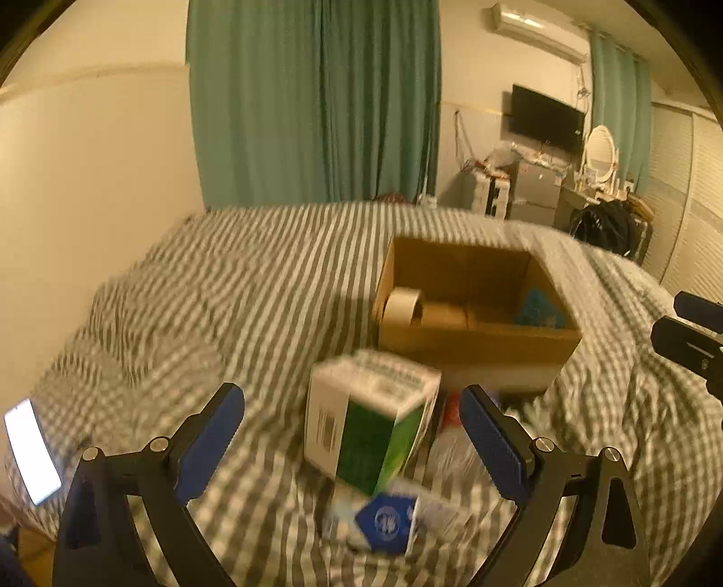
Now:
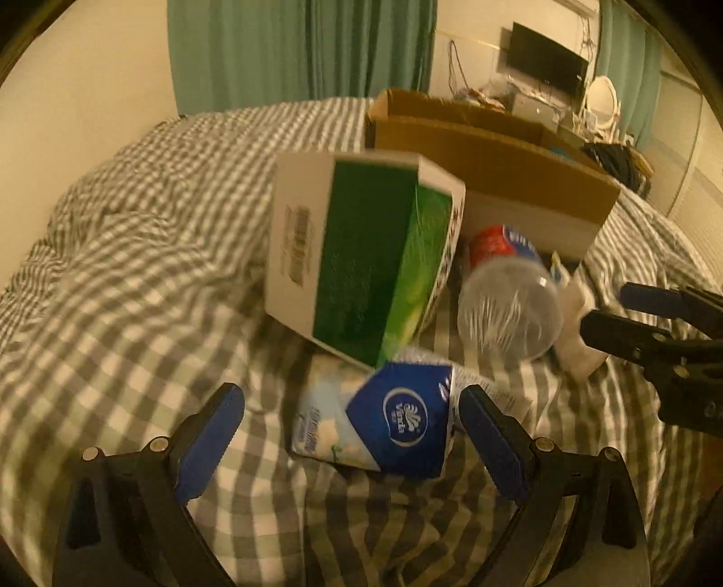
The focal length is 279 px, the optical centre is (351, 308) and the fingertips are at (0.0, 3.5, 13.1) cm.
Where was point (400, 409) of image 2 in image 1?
[384, 519]
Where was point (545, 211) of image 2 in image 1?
[511, 368]
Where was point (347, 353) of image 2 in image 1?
[356, 486]
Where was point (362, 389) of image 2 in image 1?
[364, 508]
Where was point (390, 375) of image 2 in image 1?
[380, 501]
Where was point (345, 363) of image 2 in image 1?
[354, 491]
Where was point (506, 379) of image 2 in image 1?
[459, 498]
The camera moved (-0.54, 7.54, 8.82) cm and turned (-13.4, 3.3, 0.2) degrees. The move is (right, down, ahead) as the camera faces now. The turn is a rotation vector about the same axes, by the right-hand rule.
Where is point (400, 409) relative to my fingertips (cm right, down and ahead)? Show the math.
Same point in image 1: (384, 519)
Lens distortion: too large to triangulate
Depth by eye ≈ 11.5 cm
Right of the camera ≈ 2.2 cm
Down from the camera ≈ 4.4 cm
Offset = (right, down, depth) - fingertips = (2.2, 4.4, 11.5) - (0.0, 3.5, 13.1) = (2.2, 0.9, -1.6) cm
Between the fingers? maybe
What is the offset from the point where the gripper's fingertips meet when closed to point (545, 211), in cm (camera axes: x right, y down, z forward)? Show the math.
Same point in image 1: (511, 368)
Lens distortion: too large to triangulate
Depth by eye ≈ 16.6 cm
Right of the camera ≈ 15.0 cm
Down from the camera ≈ -7.5 cm
Offset = (right, down, depth) - fingertips = (15.0, -7.5, 16.6) - (0.0, 3.5, 13.1) = (15.0, -11.0, 3.5) cm
Between the fingers? no
